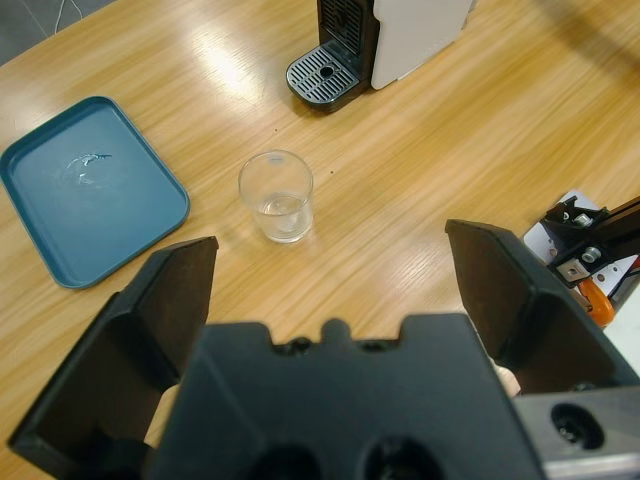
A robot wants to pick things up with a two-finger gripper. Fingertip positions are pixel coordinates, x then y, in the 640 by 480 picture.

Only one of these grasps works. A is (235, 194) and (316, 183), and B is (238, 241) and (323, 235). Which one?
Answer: A

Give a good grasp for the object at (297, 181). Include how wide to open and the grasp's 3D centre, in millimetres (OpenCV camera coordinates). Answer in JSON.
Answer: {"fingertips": [[246, 219], [319, 202]], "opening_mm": 90, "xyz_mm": [-53, -59, 359]}

